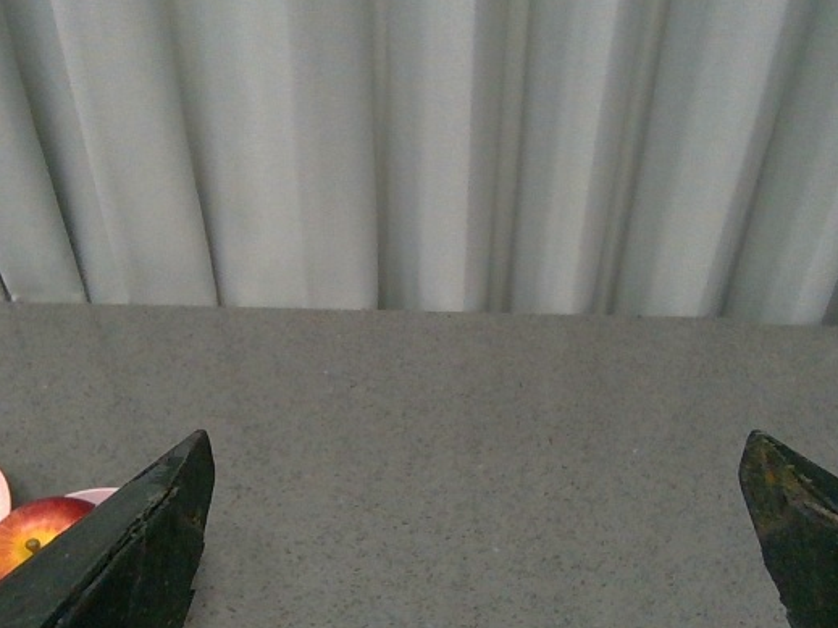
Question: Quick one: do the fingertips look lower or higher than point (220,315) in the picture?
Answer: In the picture, the fingertips appear lower than point (220,315).

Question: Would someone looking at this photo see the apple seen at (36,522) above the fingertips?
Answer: No.

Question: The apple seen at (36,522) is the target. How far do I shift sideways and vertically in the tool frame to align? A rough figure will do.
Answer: Go 21 cm left and 20 cm down.

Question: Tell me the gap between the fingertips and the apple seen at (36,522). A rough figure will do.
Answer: Something like 33 cm.

